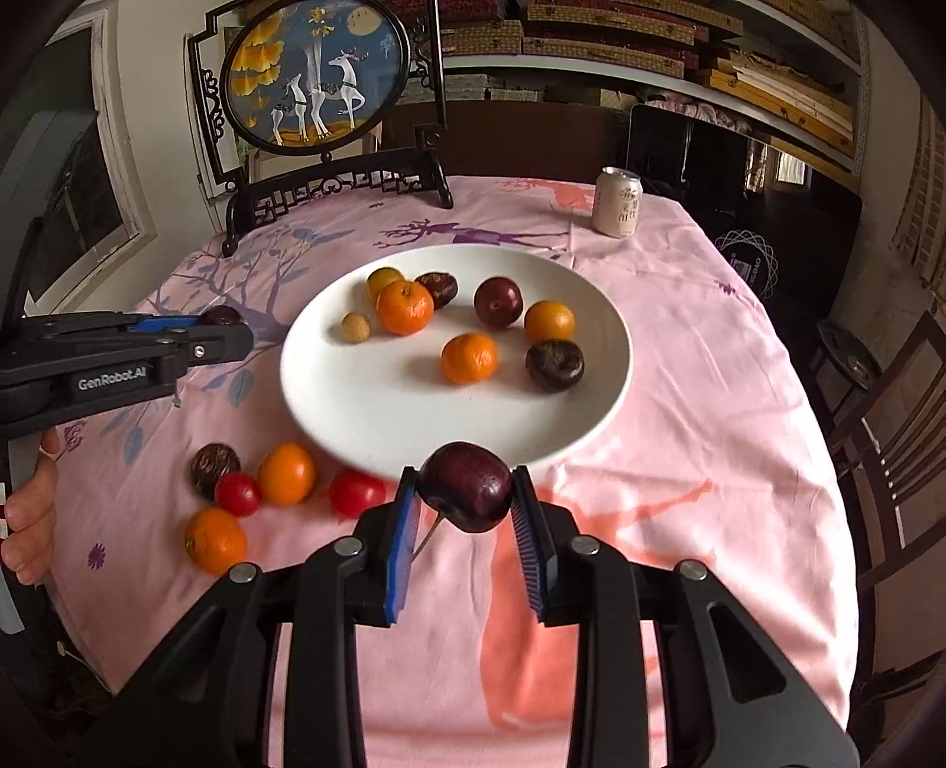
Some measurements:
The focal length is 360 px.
**Is the sign of range_to(the dark plum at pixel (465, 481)) minus range_to(the red tomato at pixel (353, 491)) positive or negative?**
negative

**If a fog effect that thickens with distance were added to this image, which of the red tomato at pixel (353, 491) or the dark plum would stay more clearly visible?**
the dark plum

